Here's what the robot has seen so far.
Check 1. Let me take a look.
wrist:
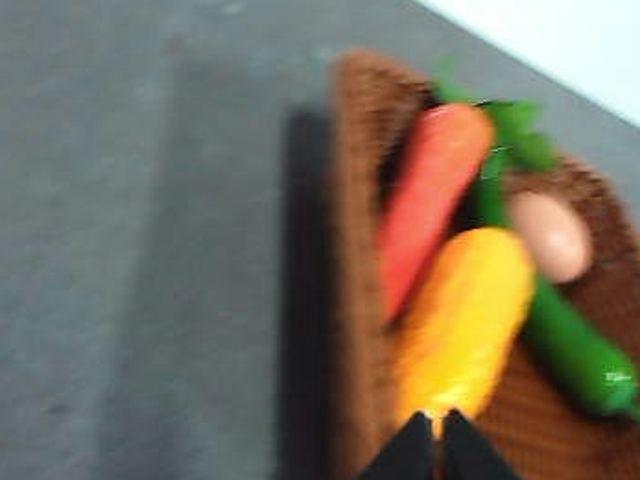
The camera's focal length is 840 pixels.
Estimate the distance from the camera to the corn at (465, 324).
Estimated at 0.320 meters.
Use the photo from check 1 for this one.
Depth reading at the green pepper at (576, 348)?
It's roughly 0.384 meters from the lens.
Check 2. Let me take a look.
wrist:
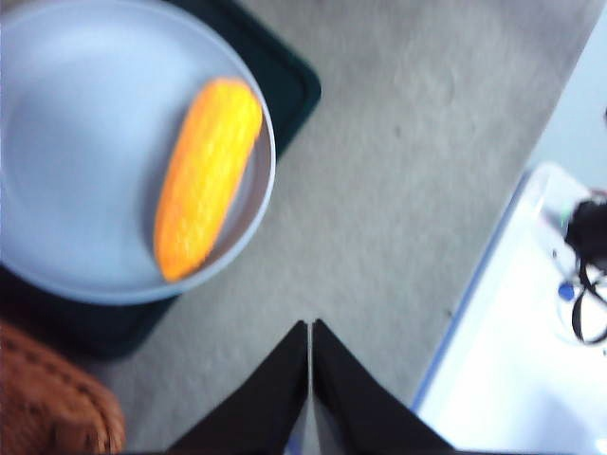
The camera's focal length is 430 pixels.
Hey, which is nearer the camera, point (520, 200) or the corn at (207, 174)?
Looks like the corn at (207, 174).
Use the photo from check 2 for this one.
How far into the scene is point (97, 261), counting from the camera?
Looks like 0.288 meters.
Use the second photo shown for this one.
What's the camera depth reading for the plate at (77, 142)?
Close to 0.304 meters.
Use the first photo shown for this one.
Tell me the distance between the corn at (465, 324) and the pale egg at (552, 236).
It's about 0.145 meters.
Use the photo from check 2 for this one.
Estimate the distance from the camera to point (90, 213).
Point (90, 213) sits about 0.297 meters away.
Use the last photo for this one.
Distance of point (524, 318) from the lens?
Roughly 0.397 meters from the viewpoint.
